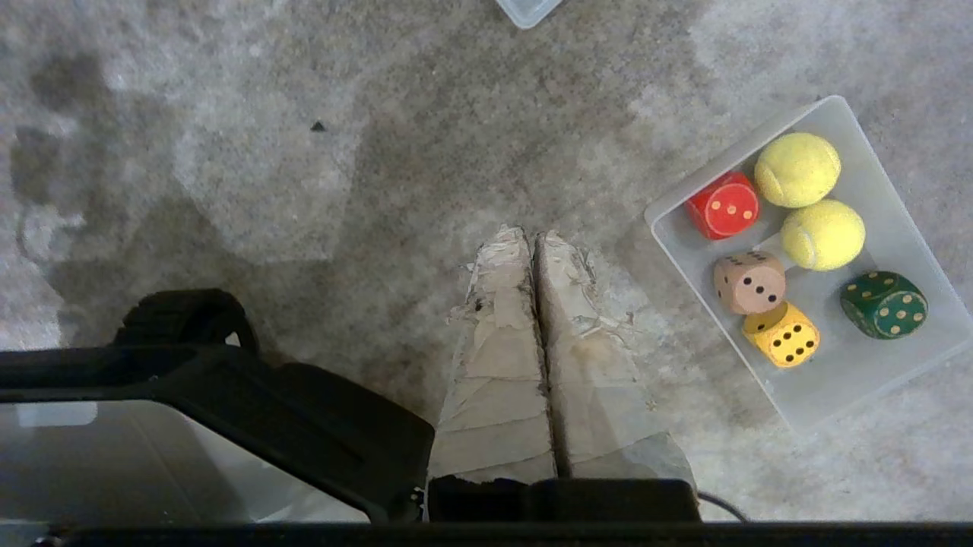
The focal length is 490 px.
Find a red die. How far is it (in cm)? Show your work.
Pixel: (724, 207)
Edge pixels: (710, 186), (741, 232)
Apparent size = sqrt((741 - 710)^2 + (232 - 186)^2) = 55 px
True size: about 5.0 cm
Distance = focal length * true size / apparent size = 490 * 5.0 / 55 = 44.5 cm
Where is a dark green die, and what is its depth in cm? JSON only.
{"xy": [884, 305], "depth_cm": 44.2}
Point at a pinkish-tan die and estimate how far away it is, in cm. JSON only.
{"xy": [750, 282], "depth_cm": 44.2}
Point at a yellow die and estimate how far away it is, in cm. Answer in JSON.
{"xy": [783, 334], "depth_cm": 45.4}
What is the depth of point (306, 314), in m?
0.54
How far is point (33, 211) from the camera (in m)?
0.52
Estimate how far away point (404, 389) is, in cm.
56.3
